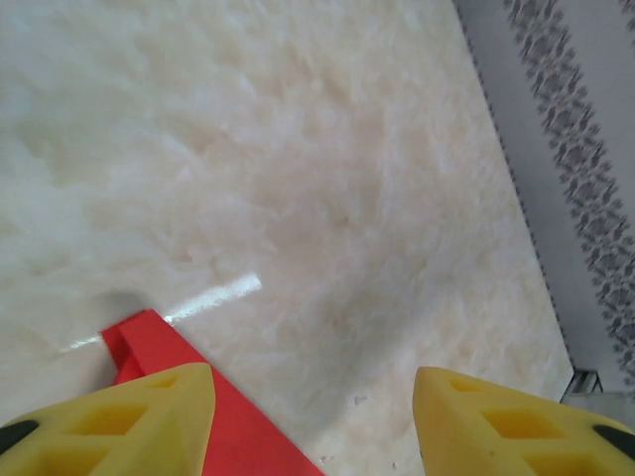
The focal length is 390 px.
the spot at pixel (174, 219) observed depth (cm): 25
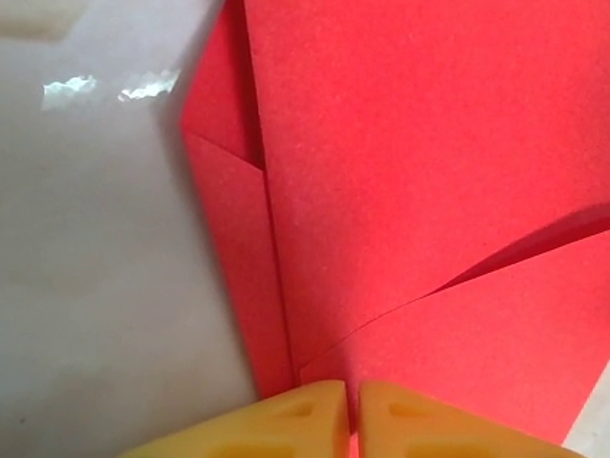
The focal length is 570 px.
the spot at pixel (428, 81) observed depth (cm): 9
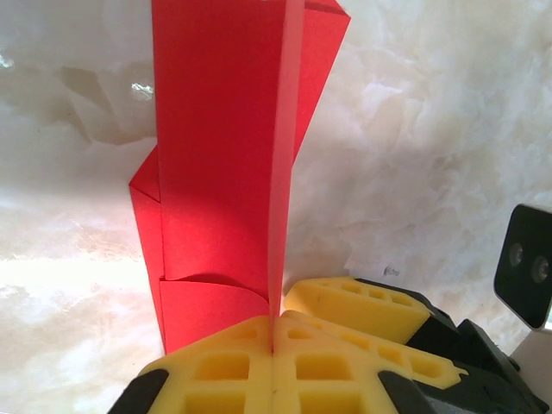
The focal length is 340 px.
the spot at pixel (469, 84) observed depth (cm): 17
